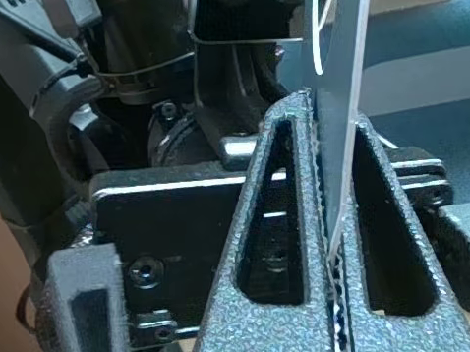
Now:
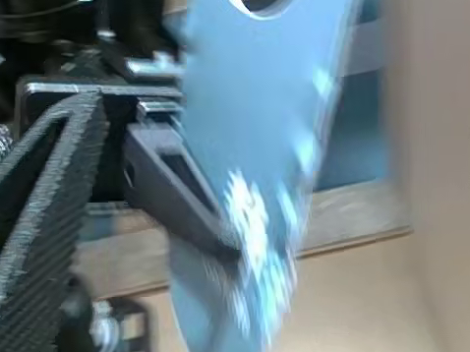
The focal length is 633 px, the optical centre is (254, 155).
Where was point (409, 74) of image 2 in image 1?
out of view
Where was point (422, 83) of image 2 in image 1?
out of view
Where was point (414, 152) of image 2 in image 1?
out of view
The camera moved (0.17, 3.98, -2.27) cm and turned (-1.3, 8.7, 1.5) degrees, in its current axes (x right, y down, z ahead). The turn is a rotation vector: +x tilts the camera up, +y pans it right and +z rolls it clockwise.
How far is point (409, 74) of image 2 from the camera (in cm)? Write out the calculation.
Same point in image 1: out of view, so can't triangulate
Depth: about 110.3 cm
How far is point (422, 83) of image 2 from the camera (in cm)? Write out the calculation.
Same point in image 1: out of view, so can't triangulate
Depth: about 103.5 cm
